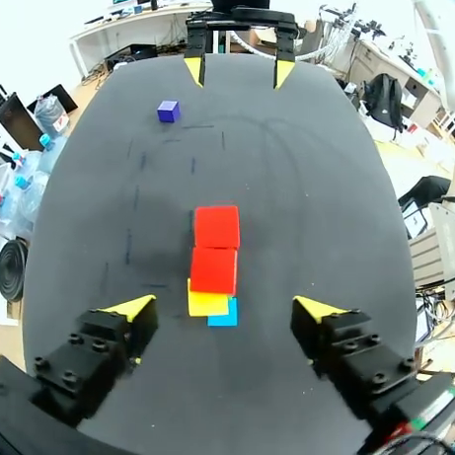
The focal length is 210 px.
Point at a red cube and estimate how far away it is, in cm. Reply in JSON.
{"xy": [217, 223], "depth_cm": 14.5}
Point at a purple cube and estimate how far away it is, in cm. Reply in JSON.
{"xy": [169, 109], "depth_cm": 31.9}
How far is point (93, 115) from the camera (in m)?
0.366
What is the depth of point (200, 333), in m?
0.221
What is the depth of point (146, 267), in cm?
24.9
